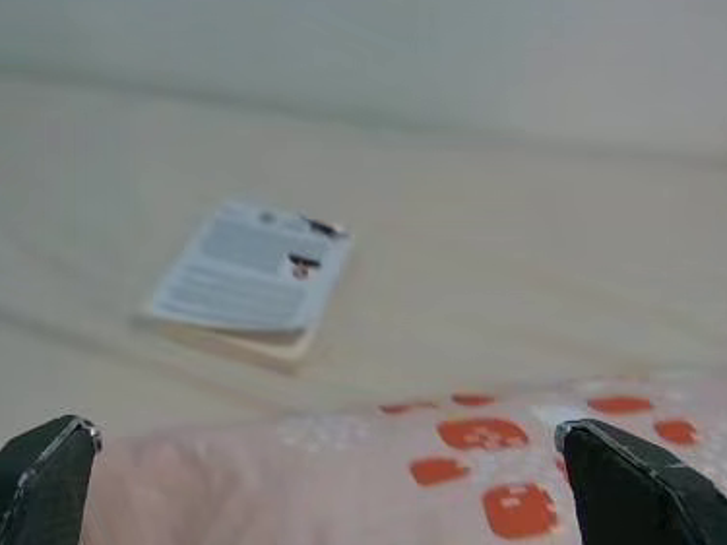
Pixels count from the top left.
- depth excess of the point at x=278, y=63 over the point at x=196, y=237: 0.178 m
- range to the point at x=553, y=239: 0.837 m
- the point at x=309, y=373 camera depth: 0.634 m
- the point at x=417, y=61 observed depth: 0.918 m
- camera depth of the point at x=316, y=408: 0.604 m
